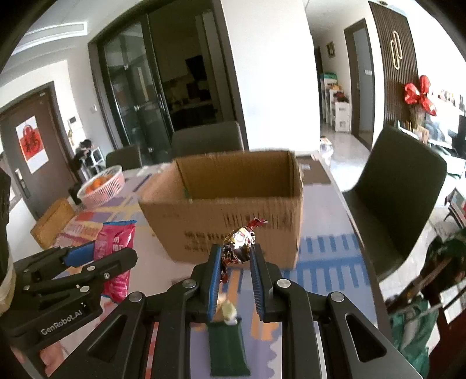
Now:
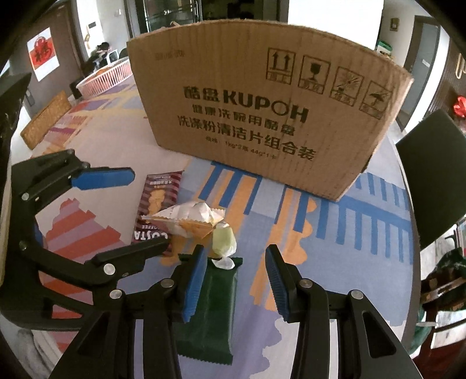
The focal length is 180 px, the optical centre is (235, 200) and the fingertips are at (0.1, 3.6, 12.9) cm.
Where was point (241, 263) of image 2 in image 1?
[241, 319]
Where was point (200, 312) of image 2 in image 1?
[225, 351]
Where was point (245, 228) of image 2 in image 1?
[239, 300]
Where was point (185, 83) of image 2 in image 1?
[183, 229]
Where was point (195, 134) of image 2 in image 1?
[196, 253]
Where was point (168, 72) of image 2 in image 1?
[172, 224]
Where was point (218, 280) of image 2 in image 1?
[230, 333]
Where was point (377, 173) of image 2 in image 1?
[326, 233]
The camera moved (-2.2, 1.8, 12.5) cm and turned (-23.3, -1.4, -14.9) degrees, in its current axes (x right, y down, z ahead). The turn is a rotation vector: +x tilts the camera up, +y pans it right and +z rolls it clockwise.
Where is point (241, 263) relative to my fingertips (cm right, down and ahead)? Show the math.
Same point in image 1: (241, 319)
Lens distortion: too large to triangulate
Estimated depth ≈ 13.7 cm
Right of the camera ≈ 0.5 cm
Down from the camera ≈ 5.0 cm
From the fingertips = (right, down, depth) - fingertips = (0.5, 5.0, 13.7) - (0.1, 3.6, 12.9) = (0.4, 1.4, 0.8) cm
Between the fingers? maybe
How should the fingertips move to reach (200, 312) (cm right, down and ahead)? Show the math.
Same point in image 1: (225, 351)
Lens distortion: too large to triangulate
Estimated depth ≈ 11.5 cm
Right of the camera ≈ -2.7 cm
Down from the camera ≈ 8.5 cm
From the fingertips = (right, down, depth) - fingertips = (-2.7, 8.5, 11.5) - (0.1, 3.6, 12.9) = (-2.8, 4.9, -1.4) cm
Between the fingers? no
